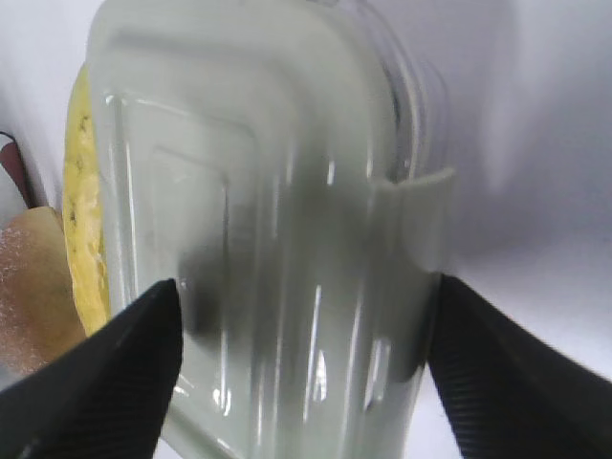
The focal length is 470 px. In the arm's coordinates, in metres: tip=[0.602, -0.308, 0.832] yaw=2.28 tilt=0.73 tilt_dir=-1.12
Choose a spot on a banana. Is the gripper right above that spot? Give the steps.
Banana: pixel (81, 215)
Going straight down, the gripper lands at: (303, 310)
Gap right in the picture ≈ -0.133 m
Gap up in the picture ≈ 0.001 m
Picture right, in the arm's axes = (cos(yaw), sin(yaw)) = (cos(2.28), sin(2.28)) = (-0.651, 0.759)
Picture up, in the arm's axes = (-sin(yaw), cos(yaw)) = (-0.759, -0.651)
Move = gap right × picture right + gap up × picture up = -0.133 × (-0.651, 0.759) + 0.001 × (-0.759, -0.651) = (0.086, -0.102) m
Goal = tip + move = (0.602, -0.308) + (0.086, -0.102) = (0.688, -0.410) m
Distance to move = √(0.086² + (-0.102)²) = 0.133 m
Lined up (within 0.02 m)? 0.133 ≥ 0.02, so no
